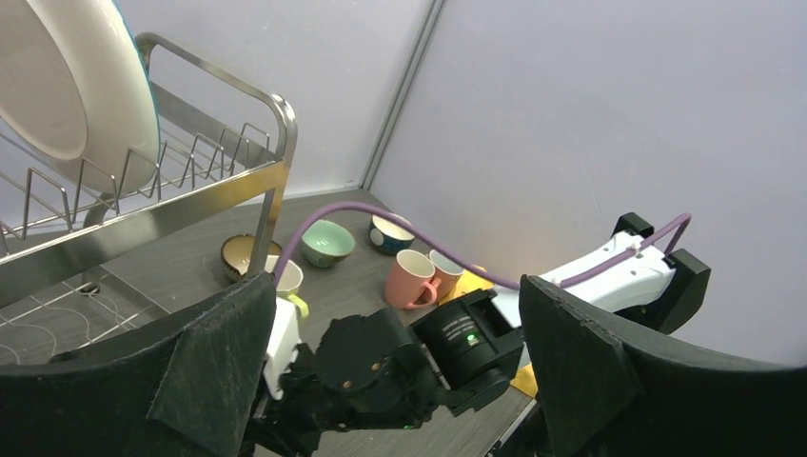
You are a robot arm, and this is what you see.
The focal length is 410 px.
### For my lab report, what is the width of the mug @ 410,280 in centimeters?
10 centimeters

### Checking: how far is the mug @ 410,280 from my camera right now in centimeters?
79 centimeters

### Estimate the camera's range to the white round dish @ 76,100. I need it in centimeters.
26 centimeters

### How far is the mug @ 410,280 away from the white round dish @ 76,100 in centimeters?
60 centimeters

